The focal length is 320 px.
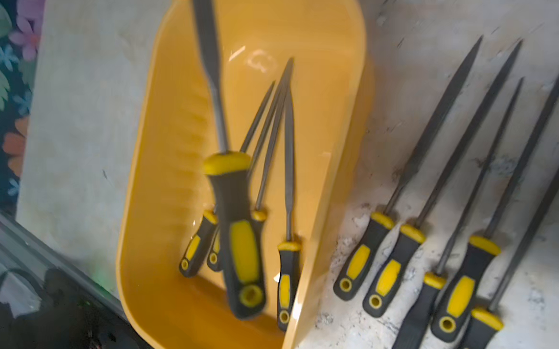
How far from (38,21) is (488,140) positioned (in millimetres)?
622

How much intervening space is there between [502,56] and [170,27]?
21.4cm

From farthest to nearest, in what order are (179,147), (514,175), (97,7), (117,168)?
(97,7) > (117,168) > (179,147) > (514,175)

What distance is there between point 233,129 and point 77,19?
0.290m

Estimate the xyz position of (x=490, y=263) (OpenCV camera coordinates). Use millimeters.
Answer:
(119, 47, 179)

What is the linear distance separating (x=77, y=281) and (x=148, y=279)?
7.44 inches

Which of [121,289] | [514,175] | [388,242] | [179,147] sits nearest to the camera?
[514,175]

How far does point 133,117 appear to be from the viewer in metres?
0.354

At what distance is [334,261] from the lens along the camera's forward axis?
0.231m

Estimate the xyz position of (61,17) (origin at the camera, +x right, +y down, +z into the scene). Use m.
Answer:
(-0.285, -0.188, 0.440)

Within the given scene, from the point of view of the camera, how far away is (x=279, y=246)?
239mm

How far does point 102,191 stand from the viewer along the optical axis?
0.372 metres

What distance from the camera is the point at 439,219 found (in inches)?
7.96

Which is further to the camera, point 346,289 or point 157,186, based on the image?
point 157,186

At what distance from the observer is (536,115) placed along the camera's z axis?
18.5cm

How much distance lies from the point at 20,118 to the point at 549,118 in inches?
25.92

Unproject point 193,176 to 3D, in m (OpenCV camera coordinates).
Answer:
(-0.076, 0.003, 0.286)

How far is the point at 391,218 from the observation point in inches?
8.47

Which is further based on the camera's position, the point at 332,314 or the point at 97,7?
the point at 97,7

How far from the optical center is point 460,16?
0.209 metres

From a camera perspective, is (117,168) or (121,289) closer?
(121,289)

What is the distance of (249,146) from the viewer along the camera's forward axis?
0.889ft

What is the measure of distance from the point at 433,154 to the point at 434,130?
0.046 ft
